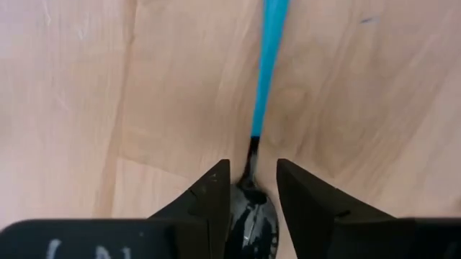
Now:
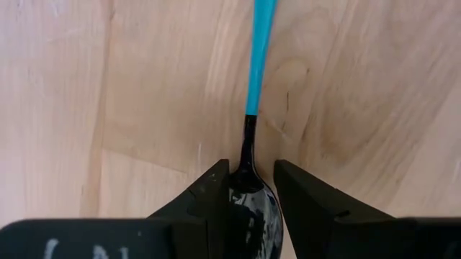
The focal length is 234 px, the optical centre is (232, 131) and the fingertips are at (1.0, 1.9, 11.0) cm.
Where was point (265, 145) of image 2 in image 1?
[266, 160]
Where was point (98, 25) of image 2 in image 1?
[118, 47]
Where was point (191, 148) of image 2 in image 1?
[199, 159]
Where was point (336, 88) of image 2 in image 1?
[329, 111]
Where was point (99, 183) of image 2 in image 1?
[113, 188]
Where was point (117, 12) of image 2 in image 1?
[137, 37]
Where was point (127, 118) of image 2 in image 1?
[142, 129]
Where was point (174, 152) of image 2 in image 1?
[184, 161]
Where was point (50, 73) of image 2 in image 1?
[72, 88]
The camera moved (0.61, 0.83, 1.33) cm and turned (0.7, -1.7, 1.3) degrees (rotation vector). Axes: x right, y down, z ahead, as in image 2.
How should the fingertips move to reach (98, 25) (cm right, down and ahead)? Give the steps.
Match in image 1: (118, 47)
Lens distortion: small
With the camera's turn undone = (118, 47) rotated by (-0.7, 1.7, -1.3) degrees = (125, 54)
Parallax in y = 54 - 25 = 29 px
Pixels from centre = 54 - 131 = -77 px
Depth = (focal length * move down - pixels from centre * move ahead) / parallax = (234 * 0.83 - (-77) * 1.33) / 29 = (194.22 - (-102.41)) / 29 = 296.63 / 29 = 10.2 cm
Right of the camera = (x - centre x) * depth / focal length = (98 - 232) * 10.2 / 234 = -5.8 cm
Down from the camera = (y - centre y) * depth / focal length = (25 - 131) * 10.2 / 234 = -4.6 cm
From the fingertips = (right, down, depth) - fingertips = (-5.8, -4.6, 10.2) - (1.0, 1.9, 11.0) = (-6.8, -6.5, -0.8) cm
Between the fingers? no
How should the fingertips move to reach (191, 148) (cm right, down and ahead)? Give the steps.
Match in image 1: (199, 159)
Lens distortion: small
With the camera's turn undone = (199, 159) rotated by (-0.7, 1.7, -1.3) degrees = (207, 162)
Parallax in x = 207 - 191 = 16 px
Pixels from centre = 207 - 232 = -25 px
Depth = (focal length * move right - pixels from centre * move ahead) / parallax = (234 * 0.61 - (-25) * 1.33) / 16 = (142.74 - (-33.25)) / 16 = 175.99 / 16 = 11.0 cm
Right of the camera = (x - centre x) * depth / focal length = (191 - 232) * 11.0 / 234 = -1.9 cm
Down from the camera = (y - centre y) * depth / focal length = (148 - 131) * 11.0 / 234 = 0.8 cm
From the fingertips = (right, down, depth) - fingertips = (-1.9, 0.8, 11.0) - (1.0, 1.9, 11.0) = (-2.9, -1.1, 0.0) cm
Between the fingers? maybe
